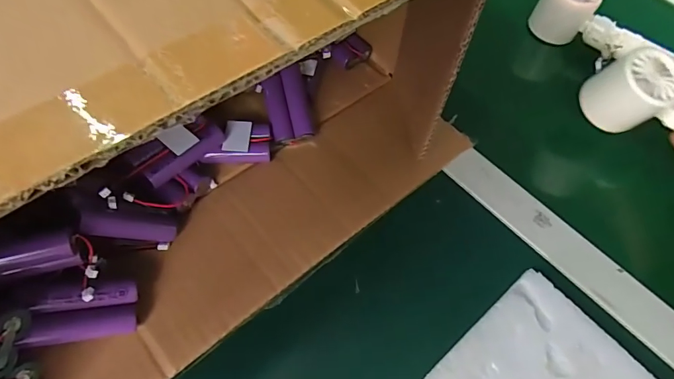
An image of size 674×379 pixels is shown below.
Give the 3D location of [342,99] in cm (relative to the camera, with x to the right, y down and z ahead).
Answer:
(0.5, -8.7, 39.9)

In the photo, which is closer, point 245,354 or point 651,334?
point 245,354

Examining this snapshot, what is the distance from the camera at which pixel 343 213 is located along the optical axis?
0.332 m

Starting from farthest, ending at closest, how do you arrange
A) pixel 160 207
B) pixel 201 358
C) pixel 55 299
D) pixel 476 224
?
pixel 476 224
pixel 160 207
pixel 201 358
pixel 55 299

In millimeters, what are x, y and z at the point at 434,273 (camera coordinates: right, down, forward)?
(74, 64, 315)

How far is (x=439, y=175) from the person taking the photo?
366mm

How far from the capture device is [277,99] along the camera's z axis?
361 millimetres

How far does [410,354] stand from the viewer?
292mm

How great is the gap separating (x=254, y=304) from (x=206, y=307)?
32mm

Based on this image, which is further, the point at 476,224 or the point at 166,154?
the point at 476,224

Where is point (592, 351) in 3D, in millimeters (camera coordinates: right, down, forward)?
(174, 110, 282)

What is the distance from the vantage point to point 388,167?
35.8cm

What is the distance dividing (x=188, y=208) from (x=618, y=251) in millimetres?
416

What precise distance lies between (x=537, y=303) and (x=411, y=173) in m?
0.138

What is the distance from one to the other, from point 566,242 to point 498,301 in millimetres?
87

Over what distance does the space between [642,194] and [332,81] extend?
329 mm

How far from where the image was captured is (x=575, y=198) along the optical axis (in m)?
0.451

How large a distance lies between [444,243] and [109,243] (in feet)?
0.800

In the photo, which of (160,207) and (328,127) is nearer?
(160,207)

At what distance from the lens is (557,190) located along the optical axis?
1.512 feet

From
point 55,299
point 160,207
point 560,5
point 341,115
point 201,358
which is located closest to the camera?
point 55,299

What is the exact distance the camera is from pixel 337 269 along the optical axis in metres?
0.310

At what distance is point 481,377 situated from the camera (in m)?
0.272
